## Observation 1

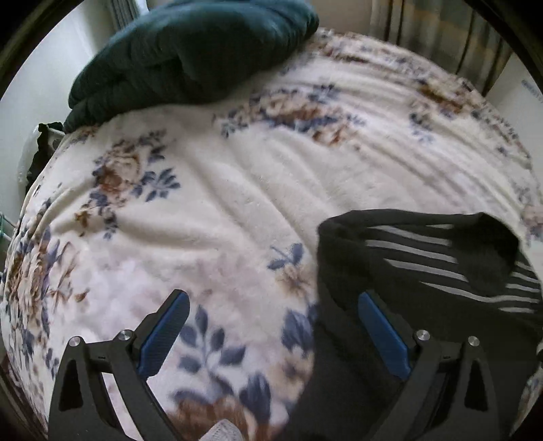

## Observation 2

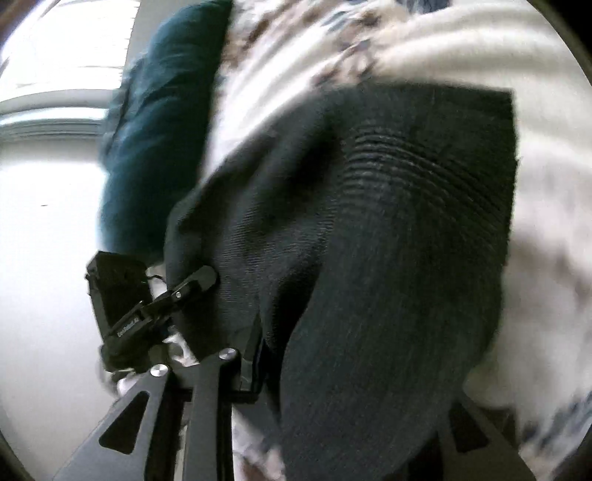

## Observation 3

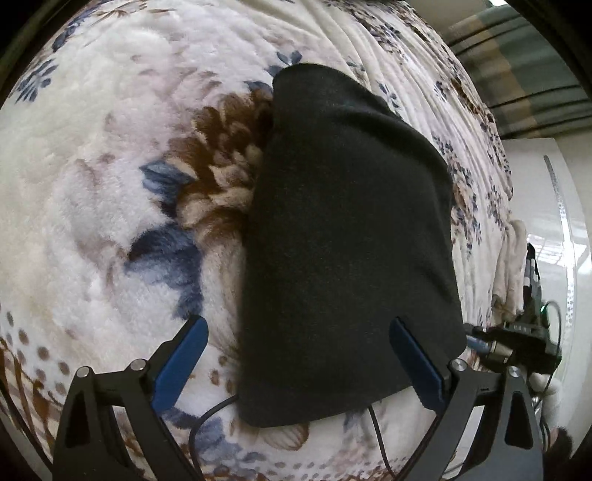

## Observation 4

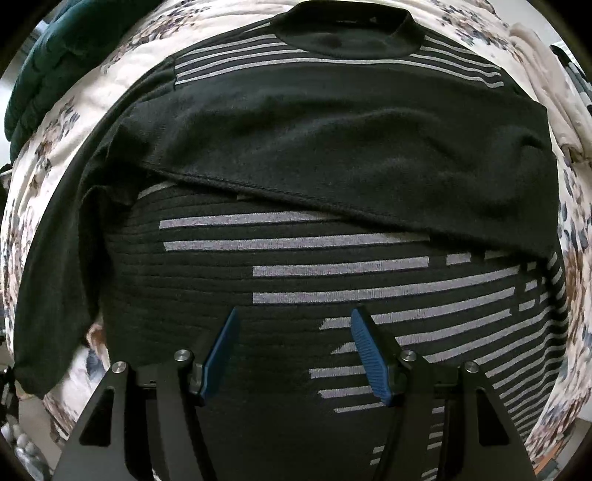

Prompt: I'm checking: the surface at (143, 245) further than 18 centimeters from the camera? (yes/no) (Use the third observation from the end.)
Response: Yes

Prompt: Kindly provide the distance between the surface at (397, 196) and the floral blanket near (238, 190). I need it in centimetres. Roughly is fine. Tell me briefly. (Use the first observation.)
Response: Around 18 centimeters.

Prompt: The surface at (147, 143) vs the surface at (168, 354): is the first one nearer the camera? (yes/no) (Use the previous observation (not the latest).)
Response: No

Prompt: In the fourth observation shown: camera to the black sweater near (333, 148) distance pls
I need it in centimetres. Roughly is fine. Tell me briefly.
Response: Around 13 centimeters.

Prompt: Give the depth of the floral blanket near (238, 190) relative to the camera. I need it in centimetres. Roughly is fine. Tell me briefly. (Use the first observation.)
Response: Roughly 22 centimeters from the viewpoint.

